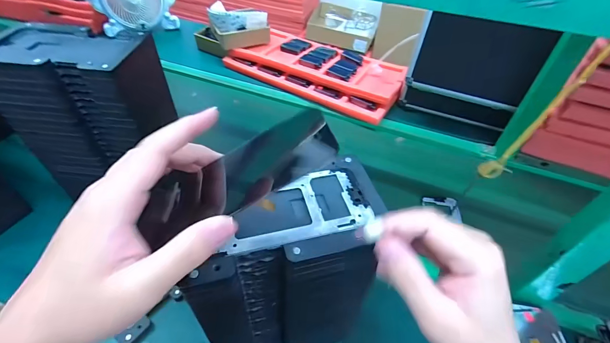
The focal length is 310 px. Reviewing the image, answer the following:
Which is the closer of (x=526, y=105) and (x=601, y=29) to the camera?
(x=601, y=29)

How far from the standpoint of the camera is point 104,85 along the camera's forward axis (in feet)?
1.24

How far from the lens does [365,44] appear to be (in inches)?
68.39

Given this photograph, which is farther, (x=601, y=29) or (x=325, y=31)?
(x=325, y=31)

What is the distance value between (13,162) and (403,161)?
0.92 m

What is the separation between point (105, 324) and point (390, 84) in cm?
85.4

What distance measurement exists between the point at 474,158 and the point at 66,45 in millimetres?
846

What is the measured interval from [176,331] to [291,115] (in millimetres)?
628

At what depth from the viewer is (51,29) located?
43.7 centimetres

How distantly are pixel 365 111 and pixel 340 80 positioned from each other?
0.13 m

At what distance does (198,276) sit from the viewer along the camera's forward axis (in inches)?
9.34

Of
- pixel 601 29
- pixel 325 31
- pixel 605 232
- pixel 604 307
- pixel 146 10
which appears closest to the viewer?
pixel 601 29

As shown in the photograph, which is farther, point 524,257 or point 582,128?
point 582,128

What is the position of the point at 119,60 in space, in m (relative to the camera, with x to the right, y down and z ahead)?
(-0.229, -0.138, 0.378)

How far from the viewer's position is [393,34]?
1678mm

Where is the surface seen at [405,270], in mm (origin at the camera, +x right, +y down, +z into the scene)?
(65, 65, 199)

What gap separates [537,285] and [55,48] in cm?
77.0

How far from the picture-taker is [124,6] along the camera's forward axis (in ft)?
3.71

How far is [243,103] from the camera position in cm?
92.9

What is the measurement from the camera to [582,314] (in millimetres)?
503

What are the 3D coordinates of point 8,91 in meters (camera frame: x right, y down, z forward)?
(-0.379, -0.103, 0.392)

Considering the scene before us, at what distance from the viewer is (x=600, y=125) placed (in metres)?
0.59

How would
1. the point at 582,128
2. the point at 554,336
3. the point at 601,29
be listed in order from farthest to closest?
the point at 582,128, the point at 554,336, the point at 601,29
